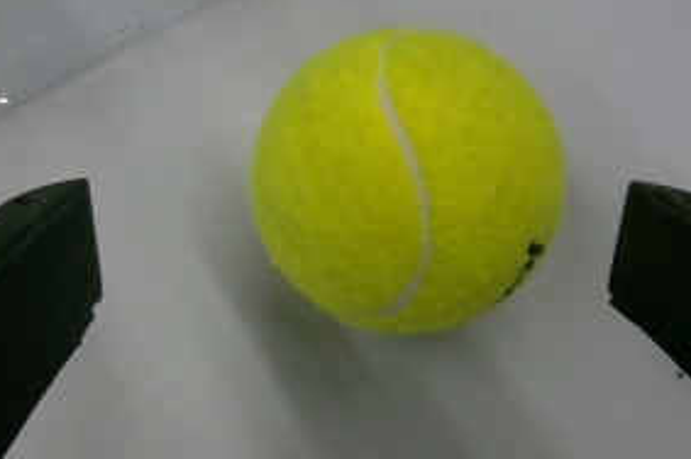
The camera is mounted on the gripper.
Operator: Width of the yellow tennis ball please. (Unit: inches)
Robot: About 2.2 in.
